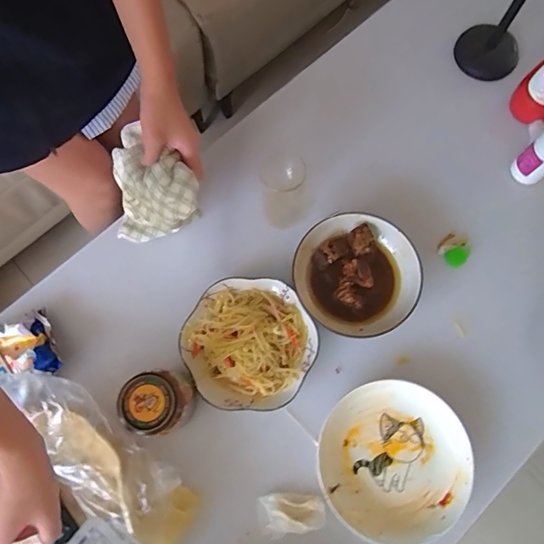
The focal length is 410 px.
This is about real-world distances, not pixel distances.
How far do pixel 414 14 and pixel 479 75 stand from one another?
198 millimetres

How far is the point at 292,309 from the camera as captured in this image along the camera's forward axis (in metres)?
0.607

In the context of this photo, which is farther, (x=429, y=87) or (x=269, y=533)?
(x=429, y=87)

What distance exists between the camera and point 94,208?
685mm

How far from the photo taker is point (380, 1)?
1261 millimetres

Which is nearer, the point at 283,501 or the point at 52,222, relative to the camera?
the point at 283,501

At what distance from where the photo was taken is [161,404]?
0.484m

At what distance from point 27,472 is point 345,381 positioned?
40.3cm

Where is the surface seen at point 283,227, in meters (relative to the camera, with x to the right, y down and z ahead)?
(0.019, -0.073, 0.670)

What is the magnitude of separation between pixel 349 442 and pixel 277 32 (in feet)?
3.424

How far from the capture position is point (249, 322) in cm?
57.9

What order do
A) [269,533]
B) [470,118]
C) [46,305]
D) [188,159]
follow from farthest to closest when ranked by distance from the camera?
[470,118], [46,305], [269,533], [188,159]

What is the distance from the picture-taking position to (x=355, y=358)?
0.611m

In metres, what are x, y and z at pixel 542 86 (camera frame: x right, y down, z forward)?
(0.428, -0.293, 0.646)

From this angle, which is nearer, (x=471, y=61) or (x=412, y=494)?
(x=412, y=494)

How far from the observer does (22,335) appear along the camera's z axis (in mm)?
598

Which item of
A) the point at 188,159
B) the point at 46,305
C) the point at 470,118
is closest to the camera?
the point at 188,159

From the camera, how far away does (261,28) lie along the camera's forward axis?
107.2 centimetres

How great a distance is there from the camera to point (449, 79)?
76.6 cm

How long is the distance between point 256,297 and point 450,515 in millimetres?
394

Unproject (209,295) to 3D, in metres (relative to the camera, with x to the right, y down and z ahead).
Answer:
(-0.095, 0.037, 0.619)

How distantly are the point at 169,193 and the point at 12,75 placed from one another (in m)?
0.213

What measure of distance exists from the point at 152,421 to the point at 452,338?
446mm
